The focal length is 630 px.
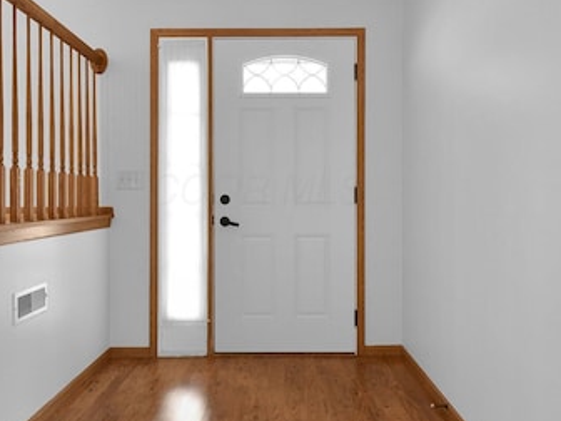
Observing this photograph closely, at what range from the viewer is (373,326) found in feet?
13.7

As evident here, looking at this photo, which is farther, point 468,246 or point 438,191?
point 438,191

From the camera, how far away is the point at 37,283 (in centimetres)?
279

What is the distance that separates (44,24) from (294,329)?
2.41 meters

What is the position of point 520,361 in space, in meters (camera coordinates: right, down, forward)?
(0.79, 0.50, 2.13)

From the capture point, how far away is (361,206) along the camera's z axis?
4.14m

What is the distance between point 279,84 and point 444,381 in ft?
6.91

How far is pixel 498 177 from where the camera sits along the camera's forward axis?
2320 mm

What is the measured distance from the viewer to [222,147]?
412cm

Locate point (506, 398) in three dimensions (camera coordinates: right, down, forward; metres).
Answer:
(0.79, 0.65, 2.25)

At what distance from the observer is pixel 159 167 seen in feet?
13.5

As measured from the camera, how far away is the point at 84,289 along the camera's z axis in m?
3.55

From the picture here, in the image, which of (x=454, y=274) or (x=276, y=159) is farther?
(x=276, y=159)

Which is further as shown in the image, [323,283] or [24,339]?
[323,283]

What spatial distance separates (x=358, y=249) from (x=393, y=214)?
1.07 feet

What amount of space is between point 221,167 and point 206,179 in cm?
13

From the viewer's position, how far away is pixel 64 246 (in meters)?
3.18

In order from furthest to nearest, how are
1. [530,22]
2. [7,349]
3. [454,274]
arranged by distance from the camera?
[454,274] > [7,349] > [530,22]

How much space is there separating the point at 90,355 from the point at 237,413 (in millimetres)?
1141

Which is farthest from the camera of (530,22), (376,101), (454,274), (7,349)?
(376,101)

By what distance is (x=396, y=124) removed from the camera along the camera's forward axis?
13.6 ft

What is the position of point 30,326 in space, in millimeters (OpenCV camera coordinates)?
(-1083, 502, 2710)

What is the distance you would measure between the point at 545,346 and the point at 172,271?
267cm
